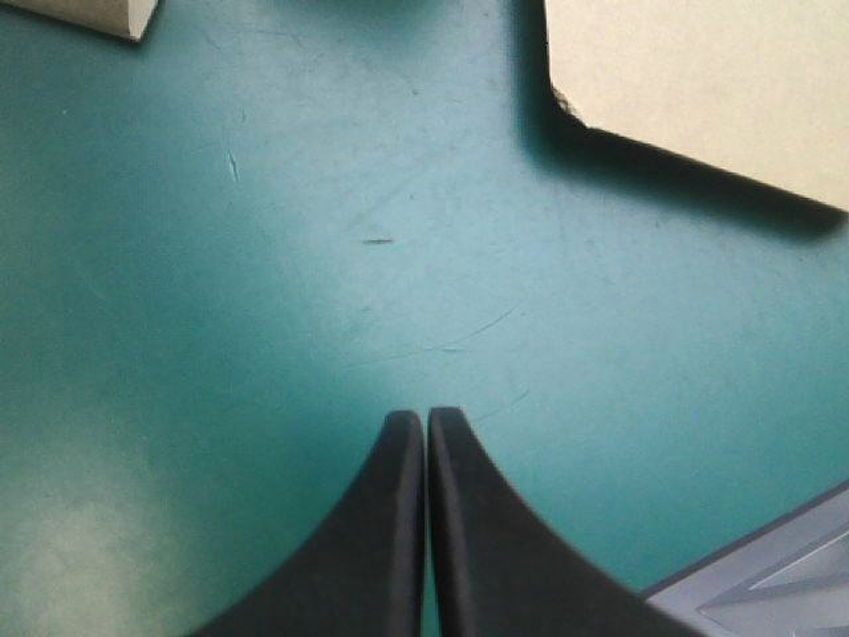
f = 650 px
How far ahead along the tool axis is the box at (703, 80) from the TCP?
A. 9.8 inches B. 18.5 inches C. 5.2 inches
C. 5.2 inches
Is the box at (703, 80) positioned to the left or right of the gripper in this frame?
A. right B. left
A. right
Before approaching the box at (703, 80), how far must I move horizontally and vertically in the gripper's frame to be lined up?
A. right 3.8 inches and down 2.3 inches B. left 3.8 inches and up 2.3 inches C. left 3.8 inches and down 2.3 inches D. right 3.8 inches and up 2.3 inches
D. right 3.8 inches and up 2.3 inches
